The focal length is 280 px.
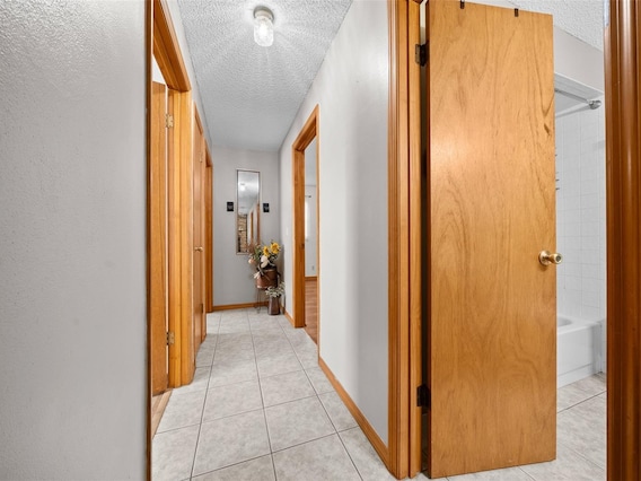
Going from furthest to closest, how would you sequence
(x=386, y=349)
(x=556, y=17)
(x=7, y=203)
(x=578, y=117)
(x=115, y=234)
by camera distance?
1. (x=578, y=117)
2. (x=556, y=17)
3. (x=386, y=349)
4. (x=115, y=234)
5. (x=7, y=203)

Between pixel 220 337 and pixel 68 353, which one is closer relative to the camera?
pixel 68 353

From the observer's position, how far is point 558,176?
2.55 m

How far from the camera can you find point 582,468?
1209 mm

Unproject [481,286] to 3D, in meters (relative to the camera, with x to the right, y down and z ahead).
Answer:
(0.70, 0.20, 1.21)

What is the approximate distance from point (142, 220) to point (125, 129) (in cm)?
31

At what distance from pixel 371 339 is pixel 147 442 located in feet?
3.25

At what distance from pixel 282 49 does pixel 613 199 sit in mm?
2250

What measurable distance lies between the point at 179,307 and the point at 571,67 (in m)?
3.22

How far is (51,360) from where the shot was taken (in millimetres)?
514

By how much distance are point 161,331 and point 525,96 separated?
7.90 feet

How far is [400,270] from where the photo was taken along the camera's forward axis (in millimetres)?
1189

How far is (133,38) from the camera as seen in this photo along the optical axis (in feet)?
3.04

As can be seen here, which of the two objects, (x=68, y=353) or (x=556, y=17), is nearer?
(x=68, y=353)

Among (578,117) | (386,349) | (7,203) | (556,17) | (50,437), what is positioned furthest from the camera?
(578,117)

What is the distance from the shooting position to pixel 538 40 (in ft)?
4.02

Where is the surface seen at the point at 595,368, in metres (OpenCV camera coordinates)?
(2.04, 0.95, 2.01)

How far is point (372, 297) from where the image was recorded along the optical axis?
1438 millimetres

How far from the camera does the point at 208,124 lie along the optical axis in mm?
3520

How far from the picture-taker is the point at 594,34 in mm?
1878

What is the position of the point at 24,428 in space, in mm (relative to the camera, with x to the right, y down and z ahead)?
(-447, 285, 448)

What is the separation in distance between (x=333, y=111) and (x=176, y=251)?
58.2 inches

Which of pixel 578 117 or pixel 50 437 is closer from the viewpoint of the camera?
pixel 50 437
